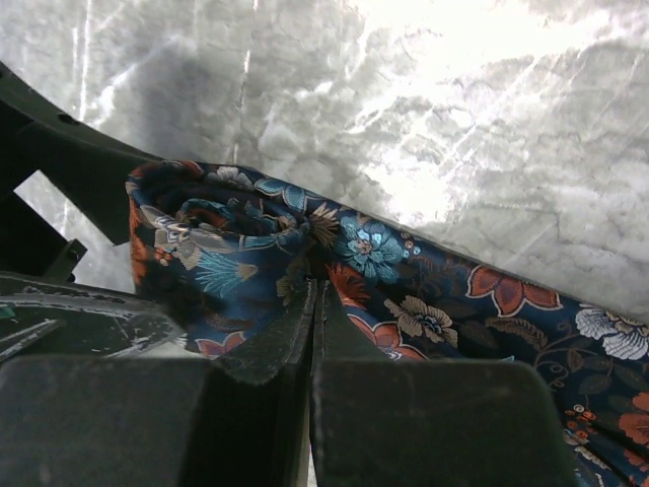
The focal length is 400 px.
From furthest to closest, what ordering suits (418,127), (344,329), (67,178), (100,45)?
(100,45) → (67,178) → (418,127) → (344,329)

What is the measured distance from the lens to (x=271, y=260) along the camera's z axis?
0.14m

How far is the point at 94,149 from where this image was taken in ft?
0.58

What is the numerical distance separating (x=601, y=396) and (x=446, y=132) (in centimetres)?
9.3

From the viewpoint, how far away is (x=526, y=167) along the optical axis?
0.383ft

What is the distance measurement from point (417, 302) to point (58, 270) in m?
0.17

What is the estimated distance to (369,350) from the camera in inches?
3.35

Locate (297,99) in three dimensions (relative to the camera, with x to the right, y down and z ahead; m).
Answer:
(-0.014, -0.056, 0.158)

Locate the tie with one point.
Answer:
(426, 294)

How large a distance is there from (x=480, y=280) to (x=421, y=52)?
0.248ft

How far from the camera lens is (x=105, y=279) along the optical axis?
0.31m

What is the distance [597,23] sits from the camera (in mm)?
98

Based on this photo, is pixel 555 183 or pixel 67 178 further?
pixel 67 178

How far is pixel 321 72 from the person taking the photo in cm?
14.8

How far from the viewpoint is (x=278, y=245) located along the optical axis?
13.8cm

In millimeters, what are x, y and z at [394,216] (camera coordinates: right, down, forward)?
(23, -9, 147)

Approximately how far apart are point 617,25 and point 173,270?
14.5 cm

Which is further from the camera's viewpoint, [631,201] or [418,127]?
[418,127]
